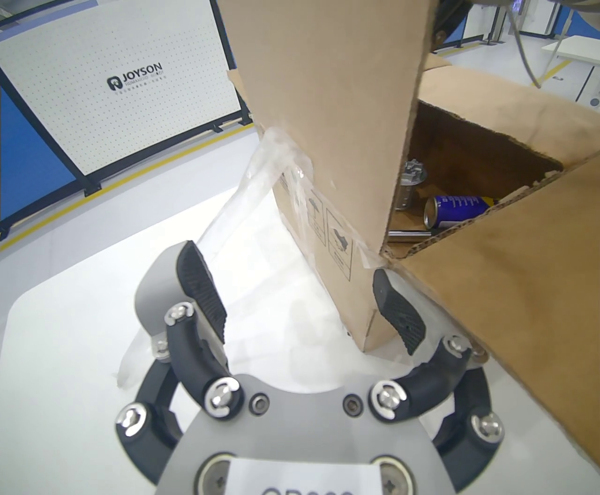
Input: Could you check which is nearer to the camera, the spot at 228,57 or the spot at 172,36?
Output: The spot at 172,36.
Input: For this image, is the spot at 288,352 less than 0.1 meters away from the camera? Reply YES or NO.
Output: NO
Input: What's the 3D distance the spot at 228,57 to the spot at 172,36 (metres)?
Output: I'd say 0.45 meters.
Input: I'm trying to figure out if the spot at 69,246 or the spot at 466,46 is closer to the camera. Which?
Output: Looks like the spot at 69,246.
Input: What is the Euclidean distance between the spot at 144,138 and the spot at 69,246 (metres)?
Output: The distance is about 1.03 meters.
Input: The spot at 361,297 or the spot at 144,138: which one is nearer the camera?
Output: The spot at 361,297, by the look of it.
